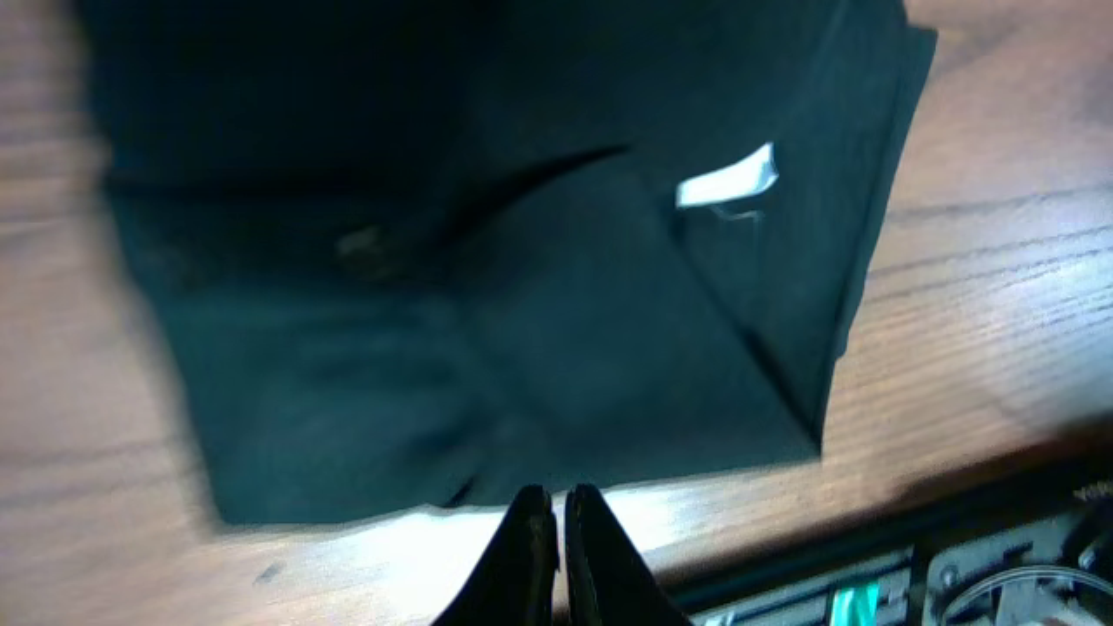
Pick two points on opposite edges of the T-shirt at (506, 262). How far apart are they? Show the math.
True span ≈ 24.5 cm
Opposite edges: (127, 262), (868, 262)
Span in pixels = 868 − 127 = 741 px
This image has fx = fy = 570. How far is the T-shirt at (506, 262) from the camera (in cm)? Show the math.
Depth = focal length × true span / span in pixels = 570 × 24.5 / 741 = 18.8 cm
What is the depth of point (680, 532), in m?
0.245
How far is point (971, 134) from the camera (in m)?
0.200
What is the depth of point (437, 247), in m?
0.179
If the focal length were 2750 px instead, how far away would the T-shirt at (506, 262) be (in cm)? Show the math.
Depth = focal length × true span / span in pixels = 2750 × 24.5 / 741 = 90.9 cm
